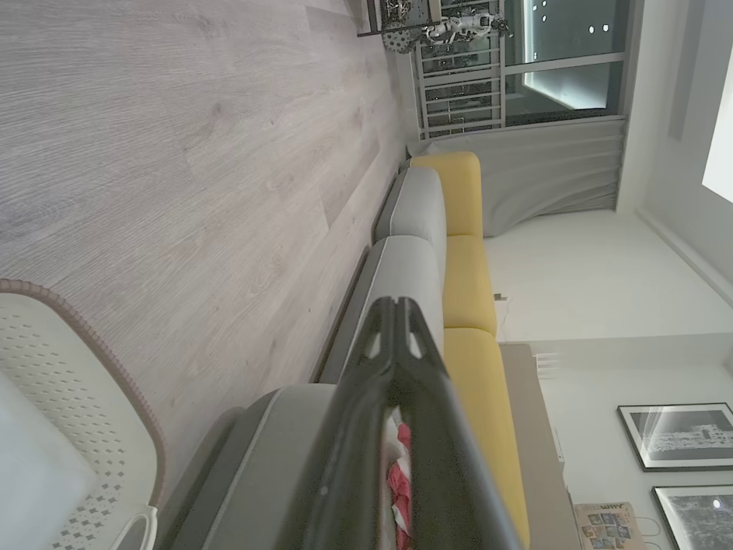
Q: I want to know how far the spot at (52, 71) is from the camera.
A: The depth is 1.6 feet.
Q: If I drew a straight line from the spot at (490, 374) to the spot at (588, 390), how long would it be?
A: Approximately 3.6 feet.
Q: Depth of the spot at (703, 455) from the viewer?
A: Roughly 6.4 feet.
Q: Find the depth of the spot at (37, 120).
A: Roughly 1.6 feet from the viewpoint.
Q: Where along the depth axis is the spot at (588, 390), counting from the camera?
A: The depth is 8.1 feet.
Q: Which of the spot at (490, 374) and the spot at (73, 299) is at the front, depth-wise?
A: It looks like the spot at (73, 299) is nearer.
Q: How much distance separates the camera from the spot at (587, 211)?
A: About 12.7 feet from the camera.
